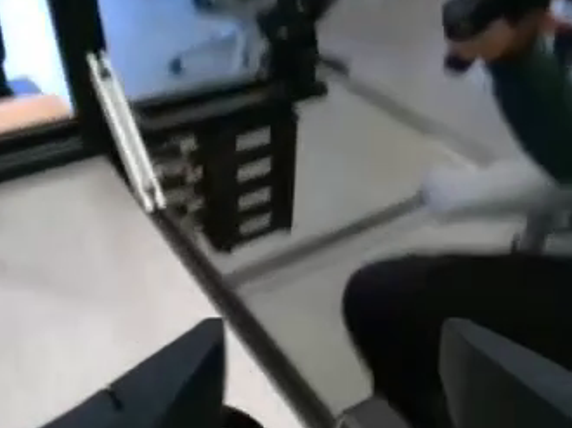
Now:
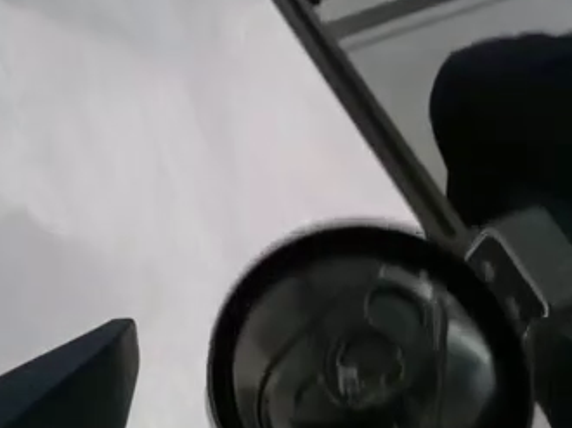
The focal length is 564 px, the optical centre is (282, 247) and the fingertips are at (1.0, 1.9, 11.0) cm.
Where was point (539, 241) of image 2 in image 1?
[378, 421]
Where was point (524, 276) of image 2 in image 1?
out of view
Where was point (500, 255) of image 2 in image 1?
out of view
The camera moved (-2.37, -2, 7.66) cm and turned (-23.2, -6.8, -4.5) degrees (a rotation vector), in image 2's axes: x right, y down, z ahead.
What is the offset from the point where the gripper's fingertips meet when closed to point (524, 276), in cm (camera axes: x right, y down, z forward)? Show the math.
In image 1: out of view, so can't triangulate
Depth by eye ≈ 21.6 cm
Right of the camera = (x - centre x) · depth / focal length = (524 - 282) · 21.6 / 564 = 9.3 cm
Down from the camera = (y - centre y) · depth / focal length = (276 - 247) · 21.6 / 564 = 1.1 cm
Offset = (right, down, depth) - fingertips = (9.3, 1.1, 21.6) - (1.0, 1.9, 11.0) = (8.3, -0.8, 10.6) cm
Between the fingers? no
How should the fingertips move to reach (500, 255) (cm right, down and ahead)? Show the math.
In image 1: out of view, so can't triangulate
Depth by eye ≈ 22.7 cm
Right of the camera = (x - centre x) · depth / focal length = (500 - 282) · 22.7 / 564 = 8.8 cm
Down from the camera = (y - centre y) · depth / focal length = (255 - 247) · 22.7 / 564 = 0.3 cm
Offset = (right, down, depth) - fingertips = (8.8, 0.3, 22.7) - (1.0, 1.9, 11.0) = (7.8, -1.6, 11.7) cm
Between the fingers? no
